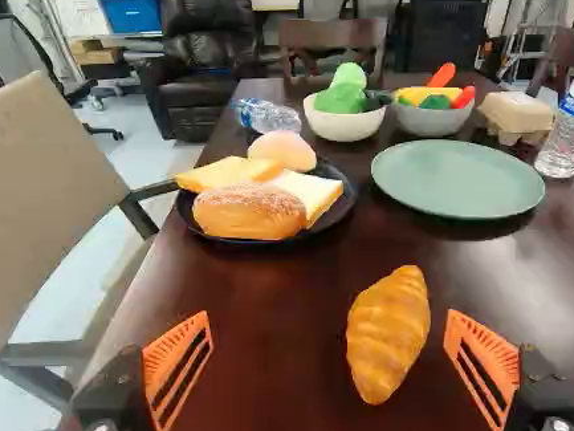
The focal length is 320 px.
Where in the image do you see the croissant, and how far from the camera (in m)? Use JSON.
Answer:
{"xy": [389, 336], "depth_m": 0.223}

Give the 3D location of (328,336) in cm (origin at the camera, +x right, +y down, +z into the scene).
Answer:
(3.7, 10.8, 27.2)

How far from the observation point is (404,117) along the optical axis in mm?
624

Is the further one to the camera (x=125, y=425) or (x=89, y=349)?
(x=89, y=349)

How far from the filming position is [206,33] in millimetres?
2756

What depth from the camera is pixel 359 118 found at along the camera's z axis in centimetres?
59.1

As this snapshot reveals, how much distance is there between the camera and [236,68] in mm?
2463

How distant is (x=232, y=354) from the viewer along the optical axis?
266 millimetres

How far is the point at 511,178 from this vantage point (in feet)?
1.536

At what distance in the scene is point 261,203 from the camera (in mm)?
350

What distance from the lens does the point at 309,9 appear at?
2.892m

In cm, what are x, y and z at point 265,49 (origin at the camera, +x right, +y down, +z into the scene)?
(-17.2, -151.1, 318.7)

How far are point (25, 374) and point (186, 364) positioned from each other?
54.0 centimetres

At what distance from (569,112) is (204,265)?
1.815 feet

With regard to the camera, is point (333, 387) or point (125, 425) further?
point (333, 387)

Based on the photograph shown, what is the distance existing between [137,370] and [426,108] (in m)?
0.644

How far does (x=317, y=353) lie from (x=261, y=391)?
55 mm

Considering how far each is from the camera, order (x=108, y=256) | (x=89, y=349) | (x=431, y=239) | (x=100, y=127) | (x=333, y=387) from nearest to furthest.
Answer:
(x=333, y=387) → (x=431, y=239) → (x=89, y=349) → (x=108, y=256) → (x=100, y=127)
